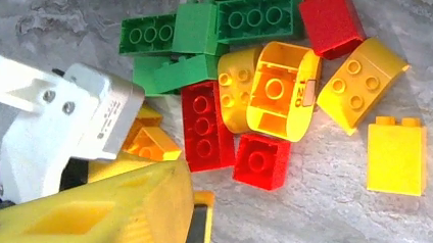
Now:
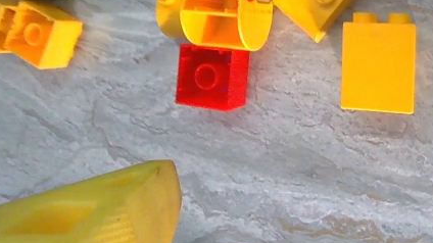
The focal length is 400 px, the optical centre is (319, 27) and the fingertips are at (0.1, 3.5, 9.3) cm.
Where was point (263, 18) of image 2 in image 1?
[305, 119]
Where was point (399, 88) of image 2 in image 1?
[412, 174]
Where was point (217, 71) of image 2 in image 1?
[265, 158]
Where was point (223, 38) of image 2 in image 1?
[277, 131]
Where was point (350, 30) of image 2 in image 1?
[374, 129]
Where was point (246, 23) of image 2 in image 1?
[292, 122]
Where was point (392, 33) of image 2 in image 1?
[405, 132]
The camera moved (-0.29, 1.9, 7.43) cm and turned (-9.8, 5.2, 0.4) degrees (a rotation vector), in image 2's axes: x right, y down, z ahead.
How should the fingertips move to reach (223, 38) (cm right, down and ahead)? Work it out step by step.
Same point in image 1: (277, 131)
Lens distortion: small
Corrected for the turn = (277, 131) rotated by (9.8, -5.2, -0.4) degrees = (242, 62)
Shift in y = 62 - 38 = 24 px
Pixels from centre = 62 - 27 = 35 px
Depth = (focal length * move down - pixels from centre * move ahead) / shift = (400 * 1.9 - 35 * 7.43) / 24 = (760 - 260.05) / 24 = 499.95 / 24 = 20.8 cm
Right of the camera = (x - centre x) * depth / focal length = (223 - 319) * 20.8 / 400 = -5.0 cm
Down from the camera = (y - centre y) * depth / focal length = (38 - 27) * 20.8 / 400 = 0.6 cm
Offset = (right, down, depth) - fingertips = (-5.0, 0.6, 20.8) - (0.1, 3.5, 9.3) = (-5.1, -2.9, 11.5) cm
Would closing now pinch that exact spot? no
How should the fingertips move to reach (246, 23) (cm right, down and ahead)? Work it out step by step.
Same point in image 1: (292, 122)
Lens distortion: small
Corrected for the turn = (292, 122) rotated by (9.8, -5.2, -0.4) degrees = (257, 53)
Shift in y = 53 - 23 = 30 px
Pixels from centre = 53 - 27 = 26 px
Depth = (focal length * move down - pixels from centre * move ahead) / shift = (400 * 1.9 - 26 * 7.43) / 30 = (760 - 193.18) / 30 = 566.82 / 30 = 18.9 cm
Right of the camera = (x - centre x) * depth / focal length = (246 - 319) * 18.9 / 400 = -3.4 cm
Down from the camera = (y - centre y) * depth / focal length = (23 - 27) * 18.9 / 400 = -0.2 cm
Offset = (right, down, depth) - fingertips = (-3.4, -0.2, 18.9) - (0.1, 3.5, 9.3) = (-3.5, -3.7, 9.6) cm
Would closing now pinch that exact spot? no
